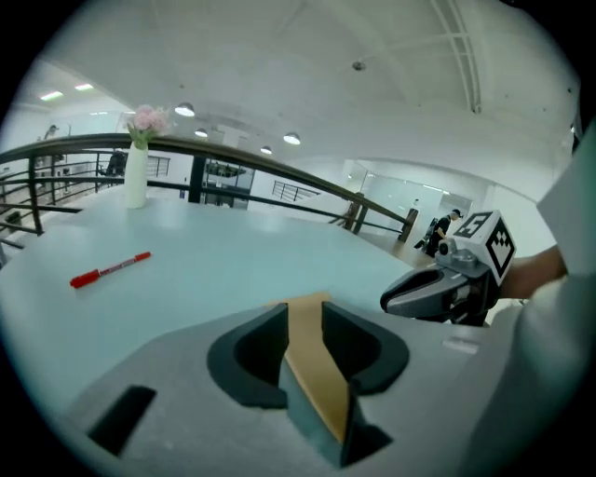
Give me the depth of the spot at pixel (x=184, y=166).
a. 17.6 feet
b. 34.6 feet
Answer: a. 17.6 feet
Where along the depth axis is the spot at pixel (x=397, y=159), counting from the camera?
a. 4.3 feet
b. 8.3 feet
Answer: b. 8.3 feet
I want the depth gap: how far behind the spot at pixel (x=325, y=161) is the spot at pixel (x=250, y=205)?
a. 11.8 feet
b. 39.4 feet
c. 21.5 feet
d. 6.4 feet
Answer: a. 11.8 feet
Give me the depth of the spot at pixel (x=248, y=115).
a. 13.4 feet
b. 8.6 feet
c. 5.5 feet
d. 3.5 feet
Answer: a. 13.4 feet
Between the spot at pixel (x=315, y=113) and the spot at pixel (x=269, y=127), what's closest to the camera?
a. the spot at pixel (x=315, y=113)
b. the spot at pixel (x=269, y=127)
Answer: a. the spot at pixel (x=315, y=113)
